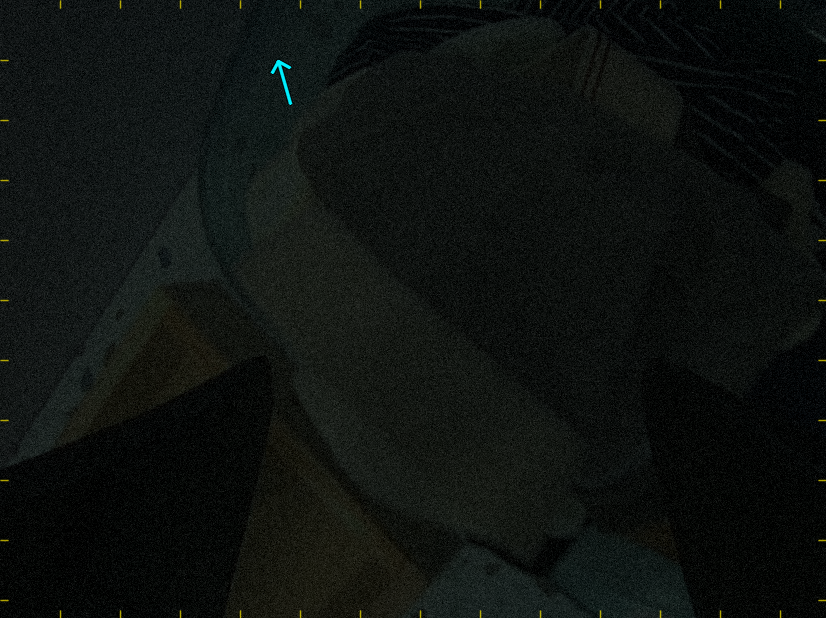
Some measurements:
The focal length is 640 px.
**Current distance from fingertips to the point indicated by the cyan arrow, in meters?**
0.273 metres, roughly.

